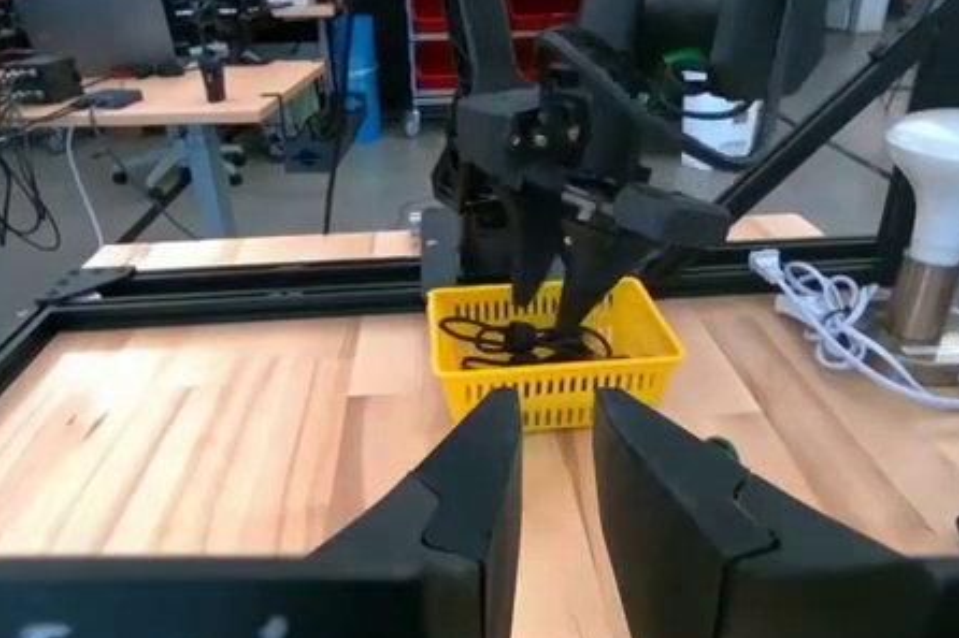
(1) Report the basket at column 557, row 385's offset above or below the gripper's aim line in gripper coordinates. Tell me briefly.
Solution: The gripper should go 13.6 cm down.
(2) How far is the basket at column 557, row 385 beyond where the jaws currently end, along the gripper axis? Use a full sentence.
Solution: Measured along the approach axis, the fingertips are short of the basket at column 557, row 385 by 28.3 cm.
